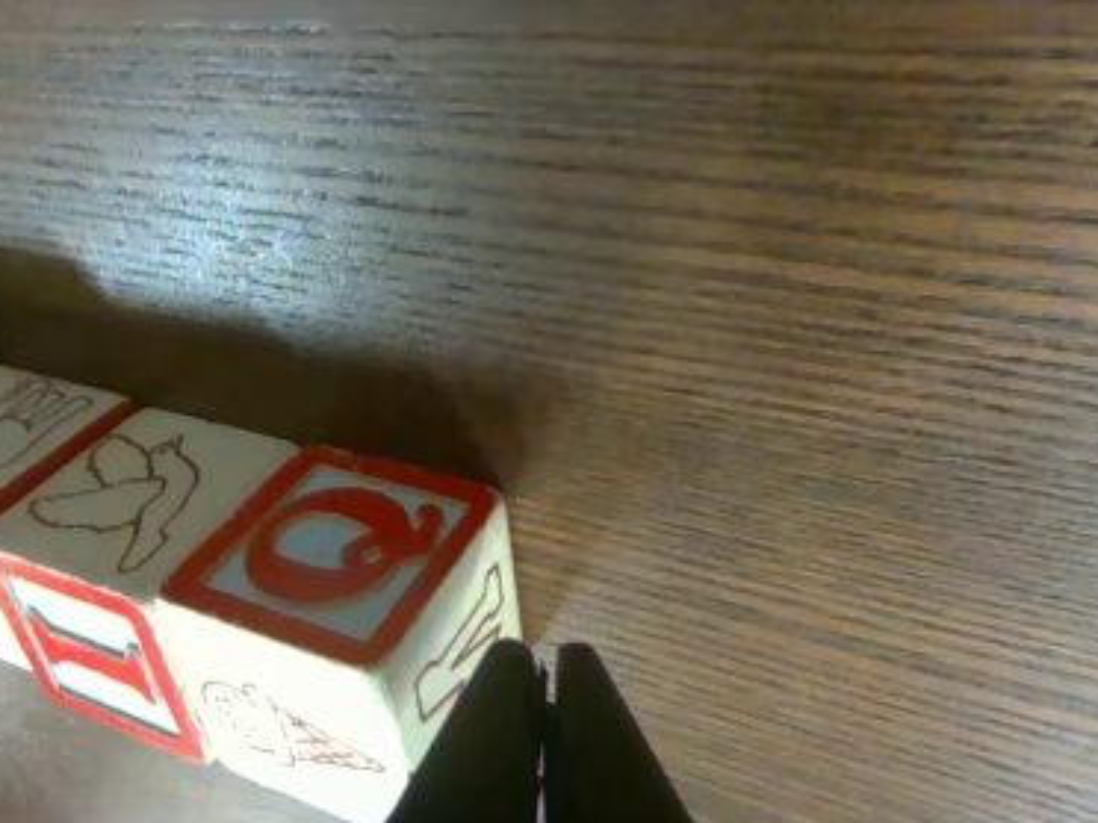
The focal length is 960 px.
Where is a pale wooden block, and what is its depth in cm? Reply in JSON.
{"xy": [84, 550], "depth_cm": 11.2}
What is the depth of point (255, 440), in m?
0.13
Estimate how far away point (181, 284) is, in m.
0.12
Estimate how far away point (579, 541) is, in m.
0.12
